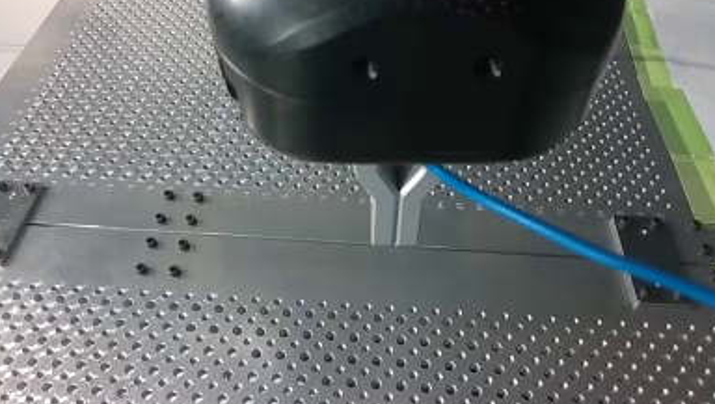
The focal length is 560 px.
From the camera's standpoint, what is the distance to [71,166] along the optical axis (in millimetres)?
600

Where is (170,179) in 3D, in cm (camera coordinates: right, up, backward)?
(-19.6, 2.3, -59.1)

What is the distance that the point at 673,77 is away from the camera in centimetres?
72.2

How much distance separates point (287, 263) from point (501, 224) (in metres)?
0.215

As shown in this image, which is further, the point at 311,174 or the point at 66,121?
the point at 66,121

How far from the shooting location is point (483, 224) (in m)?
0.562

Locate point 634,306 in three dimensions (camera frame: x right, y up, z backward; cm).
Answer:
(24.5, -9.3, -50.5)

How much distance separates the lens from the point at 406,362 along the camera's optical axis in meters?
0.465

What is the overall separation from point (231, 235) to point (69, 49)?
0.389 meters

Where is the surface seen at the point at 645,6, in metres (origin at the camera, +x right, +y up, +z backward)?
(0.414, 0.281, -0.829)

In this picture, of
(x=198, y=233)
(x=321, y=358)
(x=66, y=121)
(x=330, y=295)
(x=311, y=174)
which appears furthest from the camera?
(x=66, y=121)

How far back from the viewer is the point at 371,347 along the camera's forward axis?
0.473m

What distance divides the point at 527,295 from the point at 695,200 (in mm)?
226

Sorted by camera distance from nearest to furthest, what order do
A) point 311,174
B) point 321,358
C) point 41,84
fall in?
point 321,358, point 311,174, point 41,84

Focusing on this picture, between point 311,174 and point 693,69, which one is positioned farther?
point 693,69

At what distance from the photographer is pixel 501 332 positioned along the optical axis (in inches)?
19.07

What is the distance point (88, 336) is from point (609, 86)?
63.9cm

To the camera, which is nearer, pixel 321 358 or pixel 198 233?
pixel 321 358

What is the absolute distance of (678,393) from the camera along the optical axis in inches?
17.81

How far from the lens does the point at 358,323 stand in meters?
0.488

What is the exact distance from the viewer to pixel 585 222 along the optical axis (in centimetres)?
56.6

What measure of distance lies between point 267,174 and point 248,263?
11.5 centimetres

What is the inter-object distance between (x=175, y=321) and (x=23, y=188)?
0.761 feet
